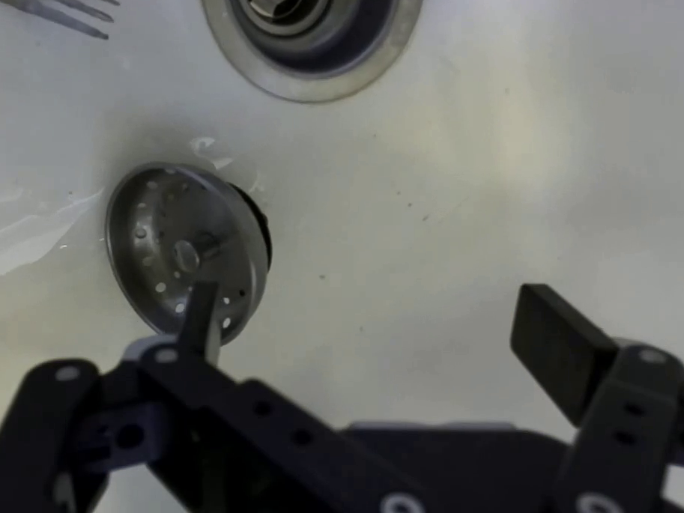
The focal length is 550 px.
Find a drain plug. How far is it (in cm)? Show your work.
Location: (168, 236)
Endpoints: (104, 234), (269, 268)
Size in pixels = √((269 − 104)² + (268 − 234)²) = 168 px
Physical size ≈ 7.5 cm
Distance = focal length × physical size / size in pixels = 550 × 7.5 / 168 = 24.6 cm
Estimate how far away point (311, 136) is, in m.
0.27
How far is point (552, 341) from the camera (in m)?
0.14
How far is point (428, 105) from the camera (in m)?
0.28
